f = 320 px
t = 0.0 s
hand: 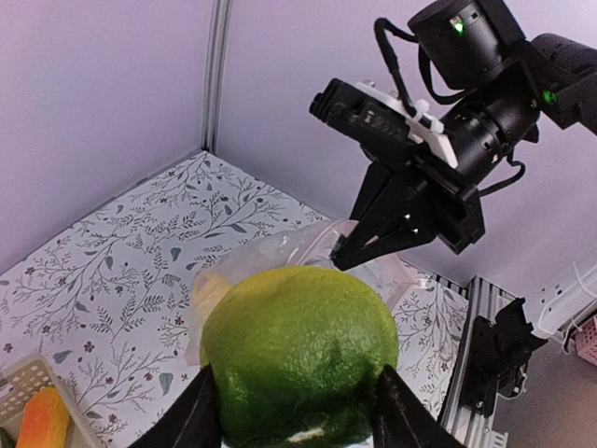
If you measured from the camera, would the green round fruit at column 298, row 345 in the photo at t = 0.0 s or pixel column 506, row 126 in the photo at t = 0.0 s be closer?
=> the green round fruit at column 298, row 345 in the photo at t = 0.0 s
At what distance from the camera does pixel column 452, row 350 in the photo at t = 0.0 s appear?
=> roughly 47.9 centimeters
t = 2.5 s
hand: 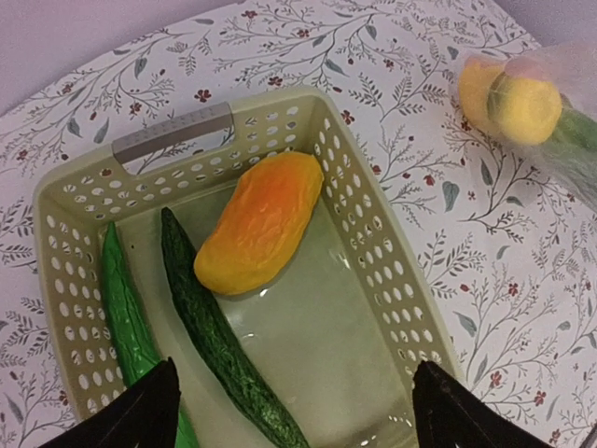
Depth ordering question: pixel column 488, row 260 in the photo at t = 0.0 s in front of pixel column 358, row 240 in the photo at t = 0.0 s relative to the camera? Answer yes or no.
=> no
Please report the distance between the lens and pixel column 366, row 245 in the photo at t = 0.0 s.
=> roughly 22.9 centimeters
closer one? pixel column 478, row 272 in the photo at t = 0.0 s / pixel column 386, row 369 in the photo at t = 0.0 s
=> pixel column 386, row 369 in the photo at t = 0.0 s
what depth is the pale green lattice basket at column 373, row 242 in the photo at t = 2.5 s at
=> roughly 19.9 centimeters
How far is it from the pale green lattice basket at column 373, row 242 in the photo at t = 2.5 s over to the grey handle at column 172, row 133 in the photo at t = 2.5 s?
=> roughly 14.3 centimeters
